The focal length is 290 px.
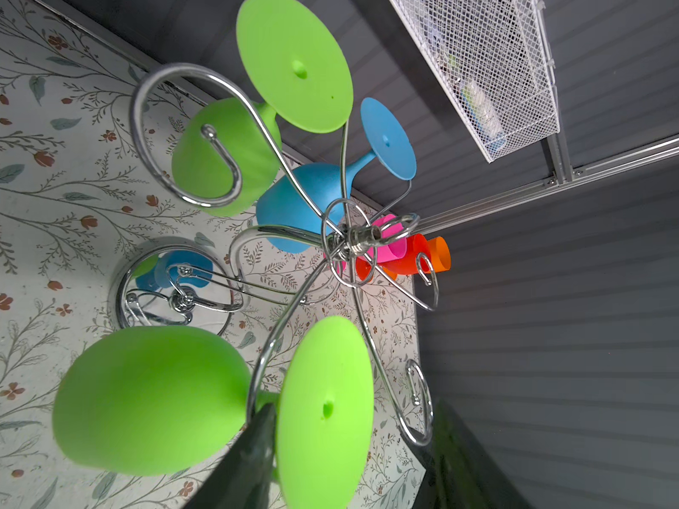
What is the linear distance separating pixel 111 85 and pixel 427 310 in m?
0.90

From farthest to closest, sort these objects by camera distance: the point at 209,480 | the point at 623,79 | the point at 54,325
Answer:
the point at 623,79, the point at 54,325, the point at 209,480

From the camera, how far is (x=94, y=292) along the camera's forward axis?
34.6 cm

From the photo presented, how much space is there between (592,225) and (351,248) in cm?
80.2

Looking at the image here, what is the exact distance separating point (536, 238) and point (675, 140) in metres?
0.33

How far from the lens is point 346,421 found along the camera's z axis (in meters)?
0.13

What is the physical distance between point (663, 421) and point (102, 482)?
923mm

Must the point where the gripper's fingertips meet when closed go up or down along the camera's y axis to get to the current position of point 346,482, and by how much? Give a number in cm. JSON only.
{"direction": "down", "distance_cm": 4.0}

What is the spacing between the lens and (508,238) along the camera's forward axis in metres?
0.81

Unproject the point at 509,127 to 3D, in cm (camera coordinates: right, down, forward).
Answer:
(26.9, -18.6, 43.6)

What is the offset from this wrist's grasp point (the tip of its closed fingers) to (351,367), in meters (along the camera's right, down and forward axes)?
(0.002, 0.001, 0.046)

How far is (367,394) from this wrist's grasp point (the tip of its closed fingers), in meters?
0.06

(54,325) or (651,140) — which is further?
(651,140)

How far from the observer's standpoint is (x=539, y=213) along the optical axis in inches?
30.30

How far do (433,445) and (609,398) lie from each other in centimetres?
78.6

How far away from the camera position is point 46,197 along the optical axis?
33.4cm

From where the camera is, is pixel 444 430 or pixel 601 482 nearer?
pixel 444 430

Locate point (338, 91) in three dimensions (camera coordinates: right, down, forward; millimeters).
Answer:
(0, -98, 184)

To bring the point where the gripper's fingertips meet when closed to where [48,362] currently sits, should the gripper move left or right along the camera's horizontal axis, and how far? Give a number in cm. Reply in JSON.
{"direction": "left", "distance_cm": 30.0}

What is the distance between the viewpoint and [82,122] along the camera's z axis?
371mm

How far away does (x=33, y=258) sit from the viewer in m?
0.32

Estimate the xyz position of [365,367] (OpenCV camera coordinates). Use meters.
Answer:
(0.014, 0.056, 0.150)

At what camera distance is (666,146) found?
0.60 m

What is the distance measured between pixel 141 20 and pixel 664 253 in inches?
41.24

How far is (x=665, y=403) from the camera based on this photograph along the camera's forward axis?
0.53m

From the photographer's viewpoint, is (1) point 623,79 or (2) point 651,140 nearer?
(1) point 623,79

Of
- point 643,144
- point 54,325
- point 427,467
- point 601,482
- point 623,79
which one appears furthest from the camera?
point 643,144
